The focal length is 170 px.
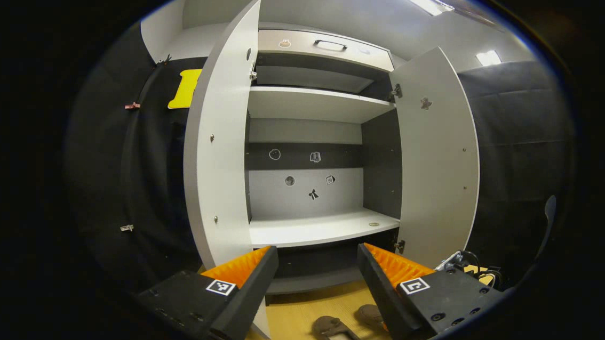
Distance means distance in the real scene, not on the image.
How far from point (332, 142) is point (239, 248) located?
0.590 metres

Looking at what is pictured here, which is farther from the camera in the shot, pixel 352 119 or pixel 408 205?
pixel 352 119

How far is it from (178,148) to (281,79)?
633 mm

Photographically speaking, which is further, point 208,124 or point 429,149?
point 429,149

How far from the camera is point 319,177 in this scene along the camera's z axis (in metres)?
0.706

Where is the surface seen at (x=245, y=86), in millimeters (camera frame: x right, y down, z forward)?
(-135, -217, 334)

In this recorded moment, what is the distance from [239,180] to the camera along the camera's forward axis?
337 millimetres

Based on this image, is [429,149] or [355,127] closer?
[429,149]

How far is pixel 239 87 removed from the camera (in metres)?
0.282

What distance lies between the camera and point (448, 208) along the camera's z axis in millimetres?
293

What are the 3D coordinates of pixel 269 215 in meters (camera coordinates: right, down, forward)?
(-0.139, 0.209, 0.669)

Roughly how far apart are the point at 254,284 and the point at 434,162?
0.471 meters

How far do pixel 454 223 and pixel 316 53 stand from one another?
0.679 metres

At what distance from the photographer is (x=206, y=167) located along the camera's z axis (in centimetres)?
15.9

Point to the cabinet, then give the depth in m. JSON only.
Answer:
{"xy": [317, 228], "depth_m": 0.496}

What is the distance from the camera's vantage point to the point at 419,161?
404 mm

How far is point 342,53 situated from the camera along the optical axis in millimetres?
442

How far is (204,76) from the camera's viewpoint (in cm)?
13.3
